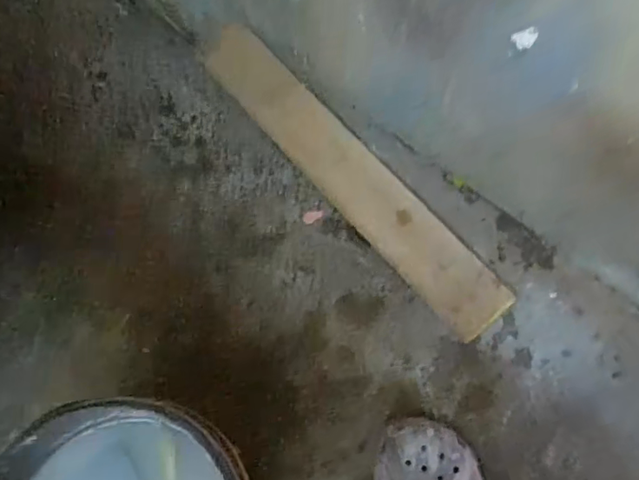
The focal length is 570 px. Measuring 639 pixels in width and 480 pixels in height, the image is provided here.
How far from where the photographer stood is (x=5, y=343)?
70.3 centimetres

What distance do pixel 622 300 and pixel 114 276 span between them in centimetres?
67.9

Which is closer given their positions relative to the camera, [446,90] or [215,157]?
[446,90]

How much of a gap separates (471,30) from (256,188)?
14.19 inches

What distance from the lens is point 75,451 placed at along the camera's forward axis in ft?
1.749

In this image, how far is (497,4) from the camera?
540 millimetres

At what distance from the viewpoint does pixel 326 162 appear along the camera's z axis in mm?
816

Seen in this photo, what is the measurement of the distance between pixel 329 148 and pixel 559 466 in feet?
1.663

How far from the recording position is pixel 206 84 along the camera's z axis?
0.859 metres

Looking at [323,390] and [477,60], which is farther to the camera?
[323,390]

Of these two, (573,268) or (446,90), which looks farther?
(573,268)

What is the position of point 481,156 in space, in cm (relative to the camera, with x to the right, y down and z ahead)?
(21.3, -11.0, 74.5)

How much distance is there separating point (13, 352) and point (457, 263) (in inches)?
22.68

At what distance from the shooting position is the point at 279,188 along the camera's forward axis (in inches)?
31.66

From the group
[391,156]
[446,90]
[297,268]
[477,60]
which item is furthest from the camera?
[391,156]

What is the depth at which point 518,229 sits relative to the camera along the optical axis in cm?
79.0

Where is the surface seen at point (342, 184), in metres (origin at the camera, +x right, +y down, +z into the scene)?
(0.033, -0.079, 0.808)

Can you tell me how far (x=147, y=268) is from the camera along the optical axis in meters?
0.752

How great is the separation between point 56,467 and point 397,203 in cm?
51.0

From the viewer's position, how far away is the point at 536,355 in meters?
0.737

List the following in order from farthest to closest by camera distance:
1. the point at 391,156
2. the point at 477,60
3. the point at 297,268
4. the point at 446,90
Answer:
the point at 391,156 > the point at 297,268 > the point at 446,90 > the point at 477,60

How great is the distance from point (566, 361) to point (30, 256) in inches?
27.72

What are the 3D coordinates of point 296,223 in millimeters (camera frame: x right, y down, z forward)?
(-32, -24, 789)
